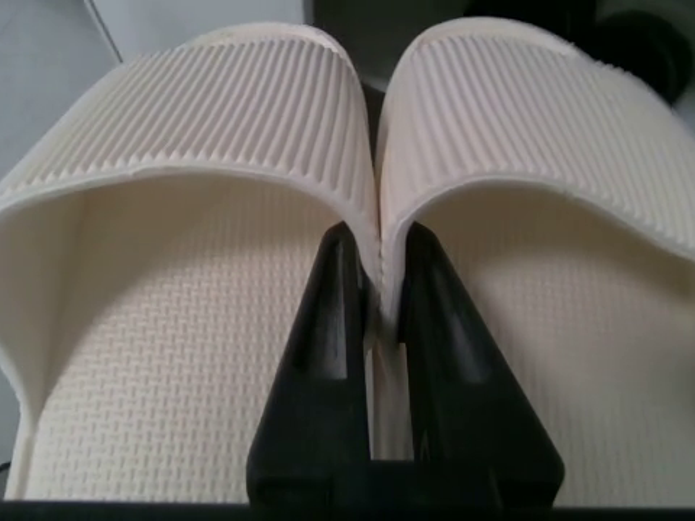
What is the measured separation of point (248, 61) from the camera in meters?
0.180

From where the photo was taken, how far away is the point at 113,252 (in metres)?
0.202

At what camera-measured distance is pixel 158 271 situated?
0.672 feet

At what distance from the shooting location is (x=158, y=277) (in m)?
0.204

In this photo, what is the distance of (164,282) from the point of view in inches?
7.94

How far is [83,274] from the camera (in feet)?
0.655
